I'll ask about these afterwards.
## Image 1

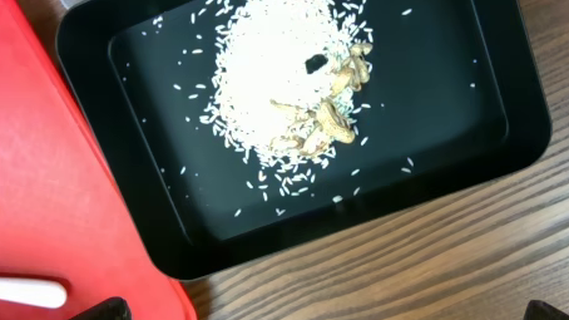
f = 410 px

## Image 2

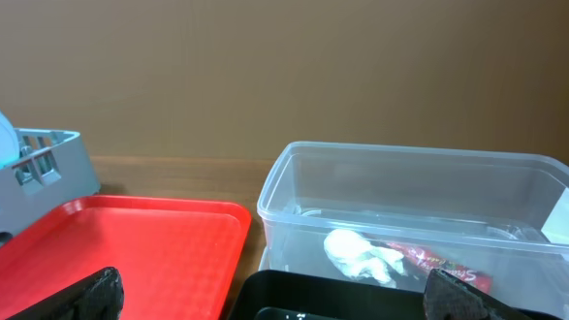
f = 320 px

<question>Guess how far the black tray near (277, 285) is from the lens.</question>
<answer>30.2 centimeters</answer>
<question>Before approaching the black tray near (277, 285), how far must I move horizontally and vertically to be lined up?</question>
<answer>0.2 centimeters right; 15.7 centimeters down</answer>
